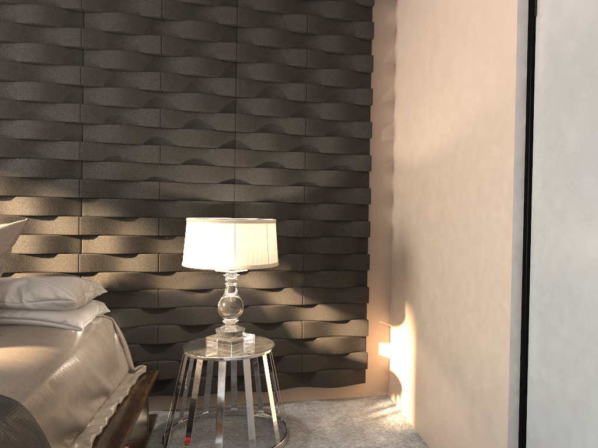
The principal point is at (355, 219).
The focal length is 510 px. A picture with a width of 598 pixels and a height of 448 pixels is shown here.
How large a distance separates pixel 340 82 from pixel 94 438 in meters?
2.16

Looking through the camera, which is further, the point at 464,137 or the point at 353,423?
the point at 353,423

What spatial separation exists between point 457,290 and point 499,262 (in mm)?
395

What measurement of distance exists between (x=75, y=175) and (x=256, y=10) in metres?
1.35

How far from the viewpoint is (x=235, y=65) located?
2939 mm

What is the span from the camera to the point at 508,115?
181cm

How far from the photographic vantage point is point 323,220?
3.04 m

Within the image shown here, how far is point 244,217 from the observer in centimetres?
295

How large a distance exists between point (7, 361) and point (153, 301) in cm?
103

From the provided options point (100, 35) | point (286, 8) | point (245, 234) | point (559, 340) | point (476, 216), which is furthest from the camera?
point (286, 8)

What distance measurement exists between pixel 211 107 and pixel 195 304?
1.11 m

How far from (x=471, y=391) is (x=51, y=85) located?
2559 mm

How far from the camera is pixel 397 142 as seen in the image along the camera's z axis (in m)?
3.12

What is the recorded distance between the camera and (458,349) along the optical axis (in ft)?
7.23

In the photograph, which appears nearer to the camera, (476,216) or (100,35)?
(476,216)

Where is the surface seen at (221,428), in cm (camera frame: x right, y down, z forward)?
(-60, 94, 230)

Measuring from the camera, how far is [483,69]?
2007 mm

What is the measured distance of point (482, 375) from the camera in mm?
1982

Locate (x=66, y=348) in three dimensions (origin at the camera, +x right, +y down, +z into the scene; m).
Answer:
(-1.17, 0.53, 2.08)

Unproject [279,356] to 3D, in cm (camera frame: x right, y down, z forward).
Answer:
(-45, 81, 301)

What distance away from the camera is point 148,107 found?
9.25ft

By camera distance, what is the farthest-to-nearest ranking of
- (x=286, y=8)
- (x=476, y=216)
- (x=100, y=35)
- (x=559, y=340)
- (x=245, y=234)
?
(x=286, y=8) > (x=100, y=35) > (x=245, y=234) > (x=476, y=216) > (x=559, y=340)

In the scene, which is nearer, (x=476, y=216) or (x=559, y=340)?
(x=559, y=340)
